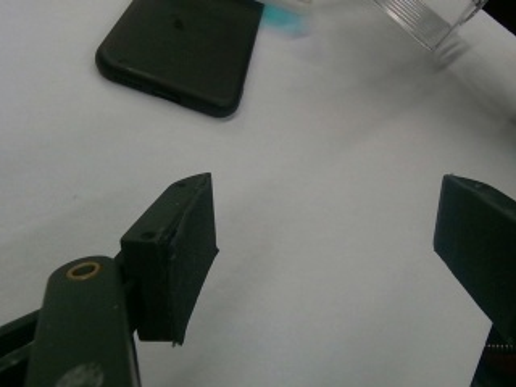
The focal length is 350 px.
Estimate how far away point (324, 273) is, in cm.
17.5
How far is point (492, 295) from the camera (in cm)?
8.0
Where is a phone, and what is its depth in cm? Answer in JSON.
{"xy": [174, 50], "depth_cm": 20.1}
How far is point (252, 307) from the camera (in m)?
0.152
